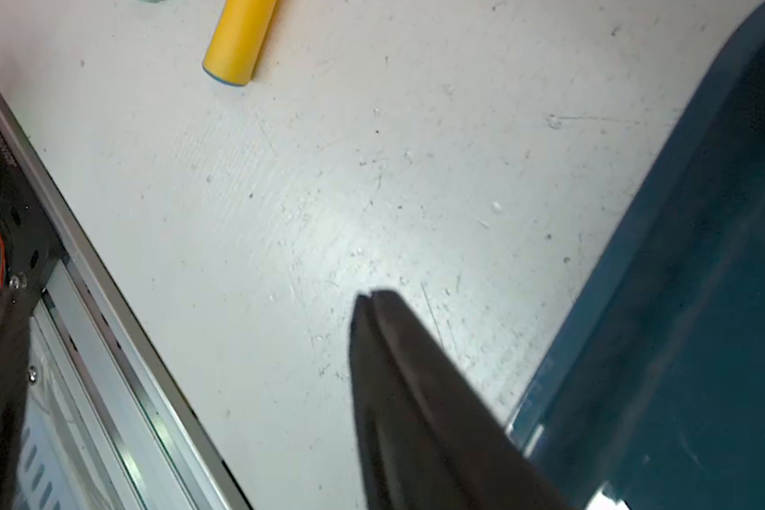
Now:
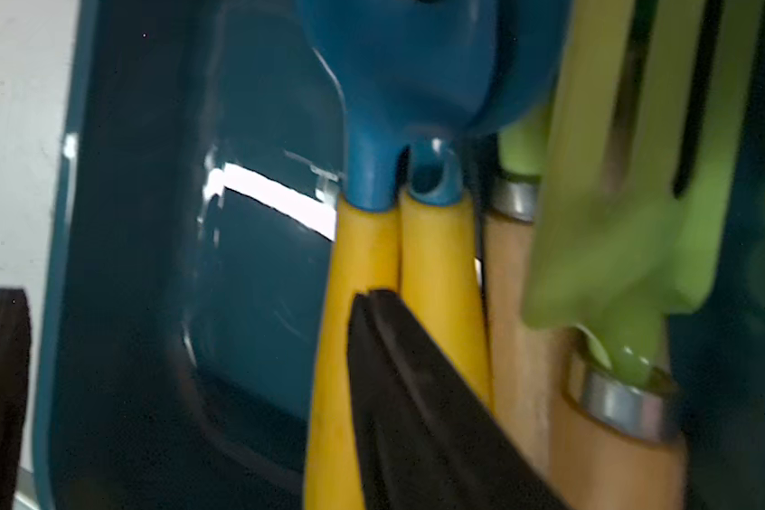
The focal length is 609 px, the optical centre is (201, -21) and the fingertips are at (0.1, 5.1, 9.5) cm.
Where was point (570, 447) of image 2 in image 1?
out of view
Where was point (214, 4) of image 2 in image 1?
[713, 255]
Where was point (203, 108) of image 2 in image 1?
[659, 356]
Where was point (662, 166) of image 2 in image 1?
out of view
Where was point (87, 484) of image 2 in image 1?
out of view
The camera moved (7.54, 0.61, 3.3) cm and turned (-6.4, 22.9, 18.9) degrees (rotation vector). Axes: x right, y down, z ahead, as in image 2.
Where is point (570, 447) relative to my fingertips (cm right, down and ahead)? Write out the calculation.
In image 1: out of view, so can't triangulate
Depth ≈ 13.6 cm
Right of the camera ≈ 8.3 cm
Down from the camera ≈ 9.8 cm
From the fingertips = (right, down, depth) − fingertips = (8.3, 9.8, 13.6) − (0.1, 5.1, 9.5) = (8.2, 4.7, 4.1) cm
Would the fingertips close on that exact spot? no
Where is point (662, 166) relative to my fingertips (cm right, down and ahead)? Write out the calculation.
In image 1: out of view, so can't triangulate
Depth ≈ 13.7 cm
Right of the camera ≈ 10.4 cm
Down from the camera ≈ 3.9 cm
From the fingertips = (right, down, depth) − fingertips = (10.4, 3.9, 13.7) − (0.1, 5.1, 9.5) = (10.3, -1.2, 4.2) cm
Would the fingertips close on that exact spot? no
